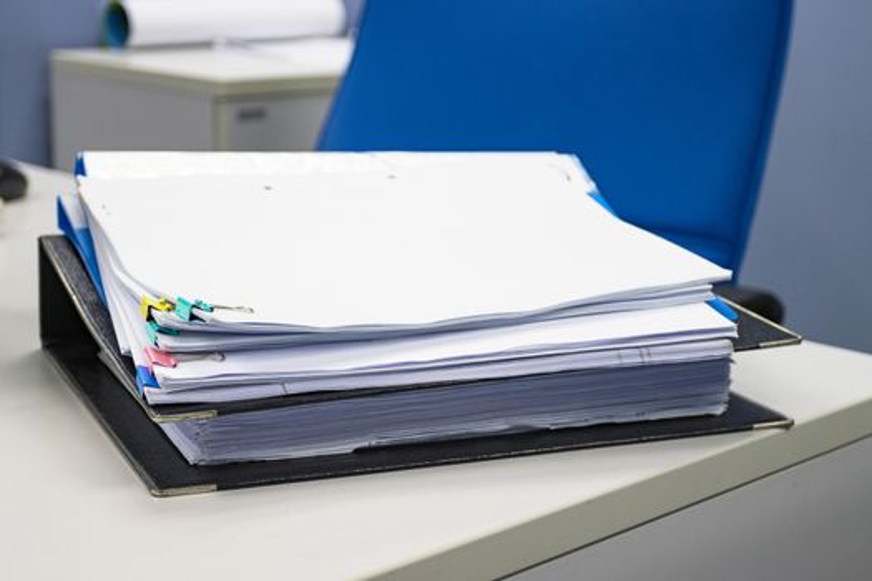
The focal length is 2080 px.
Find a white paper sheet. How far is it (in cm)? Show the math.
Position in the image: (384, 244)
Endpoints: (100, 224), (728, 274)
Apparent span = √((728 − 100)² + (274 − 224)²) = 630 px
True span ≈ 32.6 cm
Depth = focal length × true span / apparent span = 2080 × 32.6 / 630 = 107.6 cm
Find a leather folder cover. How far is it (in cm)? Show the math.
Position in the image: (173, 475)
Endpoints: (60, 369), (791, 422)
Apparent span = √((791 − 60)² + (422 − 369)²) = 733 px
True span ≈ 37.1 cm
Depth = focal length × true span / apparent span = 2080 × 37.1 / 733 = 105.3 cm
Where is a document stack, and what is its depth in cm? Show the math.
Position in the image: (391, 297)
Endpoints: (87, 263), (734, 332)
Apparent span = √((734 − 87)² + (332 − 263)²) = 651 px
True span ≈ 32.4 cm
Depth = focal length × true span / apparent span = 2080 × 32.4 / 651 = 103.5 cm
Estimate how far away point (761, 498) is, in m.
1.069
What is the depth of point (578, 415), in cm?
104.6
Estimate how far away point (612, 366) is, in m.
1.022
